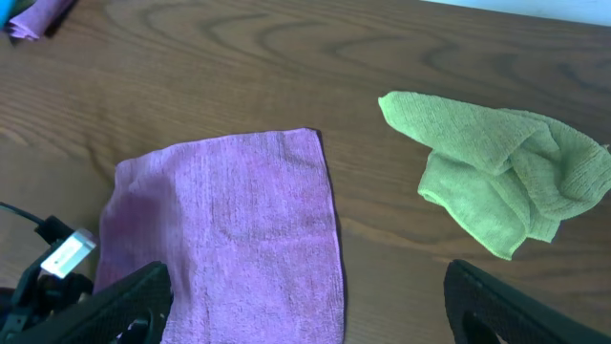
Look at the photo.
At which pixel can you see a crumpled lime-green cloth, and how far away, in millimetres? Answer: (506, 177), 345 mm
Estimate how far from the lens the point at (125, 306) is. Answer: Roughly 72 mm
